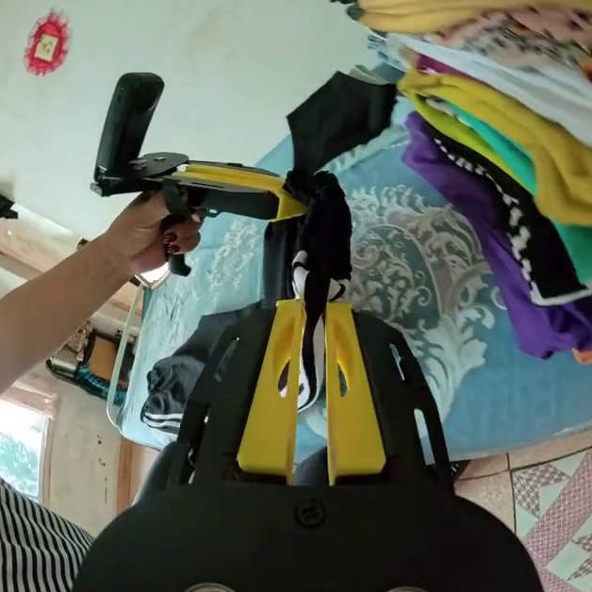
Depth estimate for the spot at (x=86, y=419), please. Answer in a sentence.

The depth is 104.0 inches.

Is the camera more than 20 inches away from the spot at (x=221, y=227)? Reply YES or NO.

YES

Which is at less depth: the spot at (x=381, y=144) or the spot at (x=250, y=260)? Answer in a sentence.

It's the spot at (x=381, y=144).

How far are the spot at (x=250, y=260) and the spot at (x=381, y=144) from each other? Tell me briefly.

Somewhere around 18.9 inches.

camera to the spot at (x=92, y=345) distance pls
Tell me briefly.

98.5 inches or so.

